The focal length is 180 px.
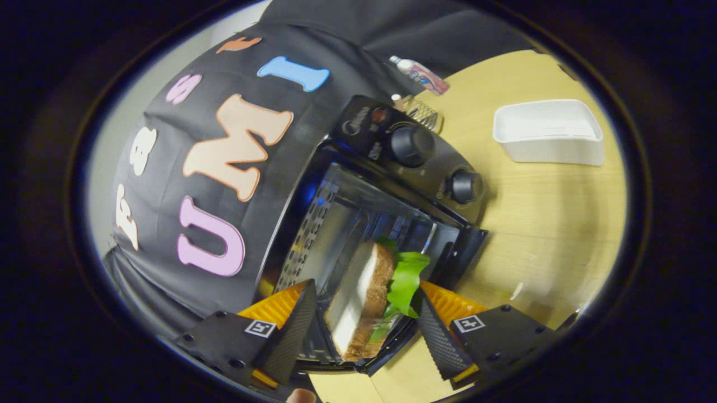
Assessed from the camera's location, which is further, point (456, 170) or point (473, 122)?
point (473, 122)

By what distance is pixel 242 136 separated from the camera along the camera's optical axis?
470 millimetres

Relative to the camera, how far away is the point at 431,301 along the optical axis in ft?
0.316

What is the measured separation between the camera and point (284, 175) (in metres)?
0.542

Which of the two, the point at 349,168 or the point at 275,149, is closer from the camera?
the point at 349,168

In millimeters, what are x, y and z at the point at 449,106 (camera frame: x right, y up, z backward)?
(223, 301, -362)

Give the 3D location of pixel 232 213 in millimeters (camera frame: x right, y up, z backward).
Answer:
(-423, -17, -488)

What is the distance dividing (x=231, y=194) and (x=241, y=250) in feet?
0.712

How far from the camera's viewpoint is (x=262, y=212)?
52.8 centimetres

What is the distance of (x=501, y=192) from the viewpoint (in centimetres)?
18.1

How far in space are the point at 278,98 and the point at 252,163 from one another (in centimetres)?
29.5

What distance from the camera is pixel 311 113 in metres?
0.551

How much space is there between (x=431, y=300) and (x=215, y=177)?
658 mm

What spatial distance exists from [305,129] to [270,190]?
0.264m

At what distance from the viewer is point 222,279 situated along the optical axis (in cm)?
48.7

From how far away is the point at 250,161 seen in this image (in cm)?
49.3

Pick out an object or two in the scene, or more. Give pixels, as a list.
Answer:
- white rectangular tray [548, 134]
- wooden table [548, 223]
- sandwich [358, 305]
- toaster oven [386, 190]
- small bottle [420, 74]
